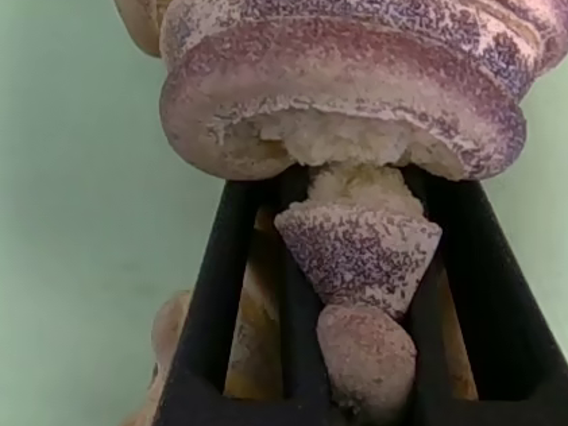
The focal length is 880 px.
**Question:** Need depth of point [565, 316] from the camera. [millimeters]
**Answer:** 177 mm.

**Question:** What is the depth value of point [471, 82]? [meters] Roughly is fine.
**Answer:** Roughly 0.10 m.

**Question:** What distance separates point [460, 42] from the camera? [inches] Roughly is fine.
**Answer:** About 4 in from the camera.

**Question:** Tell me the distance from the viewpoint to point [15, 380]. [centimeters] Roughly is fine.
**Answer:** Approximately 19 cm.

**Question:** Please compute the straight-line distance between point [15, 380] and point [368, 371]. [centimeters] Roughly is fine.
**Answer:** Best guess: 12 cm.

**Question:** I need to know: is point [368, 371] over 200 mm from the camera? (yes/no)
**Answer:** No.

